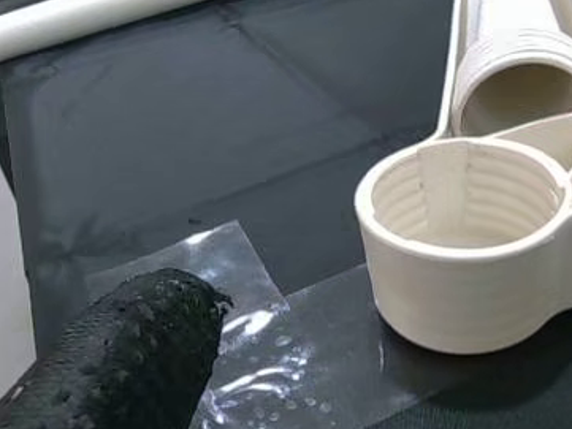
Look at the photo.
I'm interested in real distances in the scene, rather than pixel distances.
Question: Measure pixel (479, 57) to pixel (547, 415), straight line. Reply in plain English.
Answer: The segment joining pixel (479, 57) and pixel (547, 415) has a length of 11.9 cm.

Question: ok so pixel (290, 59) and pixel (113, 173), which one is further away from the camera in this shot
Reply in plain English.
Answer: Of pixel (290, 59) and pixel (113, 173), the one farther from the camera is pixel (290, 59).

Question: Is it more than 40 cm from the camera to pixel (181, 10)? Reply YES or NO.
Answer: YES

